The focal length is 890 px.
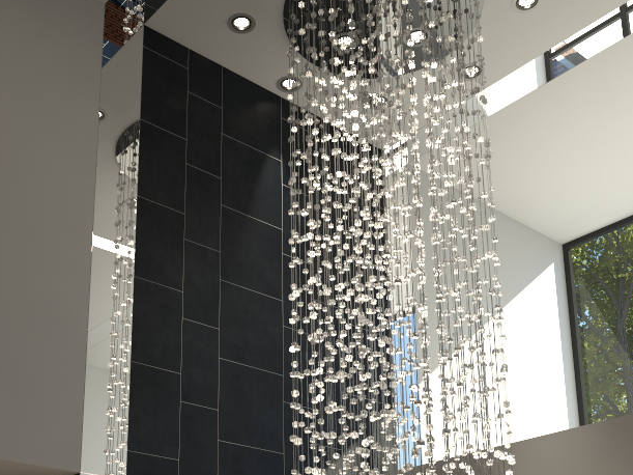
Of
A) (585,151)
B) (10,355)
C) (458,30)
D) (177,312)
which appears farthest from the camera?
(585,151)

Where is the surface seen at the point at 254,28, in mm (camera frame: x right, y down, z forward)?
(-433, -1367, 6524)

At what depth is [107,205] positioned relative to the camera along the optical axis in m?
5.64

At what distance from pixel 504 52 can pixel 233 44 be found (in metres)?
1.90

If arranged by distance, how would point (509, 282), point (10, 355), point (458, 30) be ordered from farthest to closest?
point (509, 282) → point (458, 30) → point (10, 355)

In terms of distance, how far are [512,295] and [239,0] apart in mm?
3767

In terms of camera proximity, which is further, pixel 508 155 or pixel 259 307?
pixel 508 155

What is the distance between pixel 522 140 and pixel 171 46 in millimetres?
2999

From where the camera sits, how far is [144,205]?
5847 millimetres

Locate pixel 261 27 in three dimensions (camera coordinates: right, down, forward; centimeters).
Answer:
(-38, -137, 652)

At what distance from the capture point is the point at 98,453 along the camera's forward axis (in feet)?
16.1

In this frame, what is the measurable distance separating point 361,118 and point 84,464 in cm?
280

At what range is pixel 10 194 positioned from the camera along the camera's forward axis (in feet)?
17.1

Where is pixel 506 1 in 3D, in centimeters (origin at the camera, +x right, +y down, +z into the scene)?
(122, -147, 641)

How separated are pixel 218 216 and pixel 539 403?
12.1ft

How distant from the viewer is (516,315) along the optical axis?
8.40 meters

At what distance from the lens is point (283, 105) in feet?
23.5

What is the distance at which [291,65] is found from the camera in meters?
6.38

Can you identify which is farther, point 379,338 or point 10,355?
point 379,338

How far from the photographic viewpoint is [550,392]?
8.37 m

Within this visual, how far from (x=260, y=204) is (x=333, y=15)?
136cm

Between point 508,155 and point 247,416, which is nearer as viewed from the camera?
point 247,416

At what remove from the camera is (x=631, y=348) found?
8.44m
